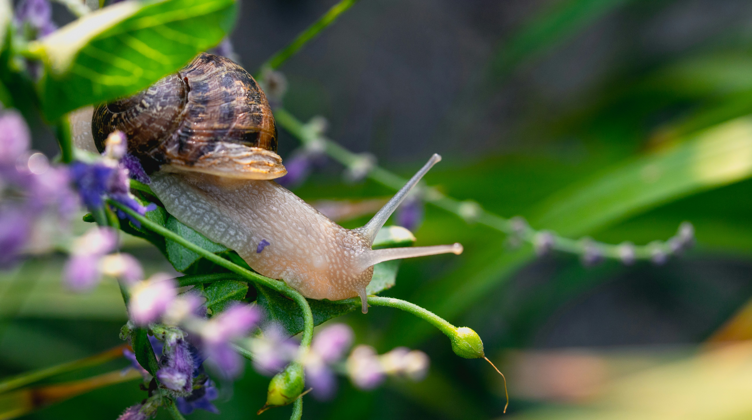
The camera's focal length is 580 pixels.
Q: Find the depth of the thin green stalk at pixel column 469, row 207. Reply in plain English.
A: The thin green stalk at pixel column 469, row 207 lies at roughly 3.9 inches from the camera.
Q: Find the depth of pixel column 469, row 289. Reply in plain English.
A: Pixel column 469, row 289 lies at roughly 4.8 inches from the camera.
Q: Find the depth of pixel column 27, row 67. Reply in plain English.
A: Pixel column 27, row 67 lies at roughly 1.7 inches from the camera.
Q: Find the depth of pixel column 171, row 8. Reply in plain English.
A: Pixel column 171, row 8 lies at roughly 1.8 inches from the camera.
